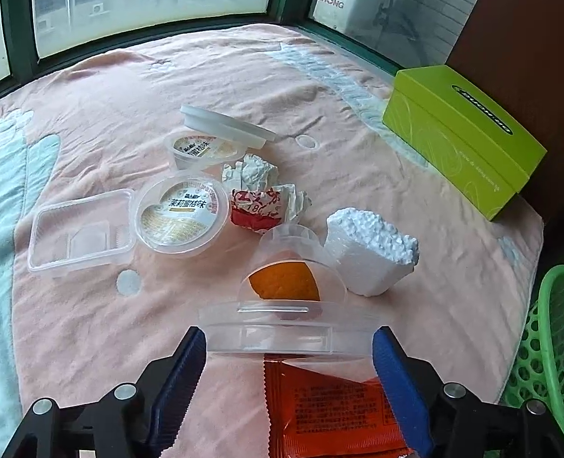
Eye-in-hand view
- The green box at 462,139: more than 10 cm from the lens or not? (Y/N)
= Y
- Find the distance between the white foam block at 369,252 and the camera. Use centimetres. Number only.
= 17.6
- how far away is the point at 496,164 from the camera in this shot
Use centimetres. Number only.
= 28.0
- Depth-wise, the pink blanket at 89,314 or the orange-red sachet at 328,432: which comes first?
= orange-red sachet
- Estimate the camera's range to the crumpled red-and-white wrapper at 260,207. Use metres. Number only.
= 0.209
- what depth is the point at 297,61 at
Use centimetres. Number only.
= 49.0
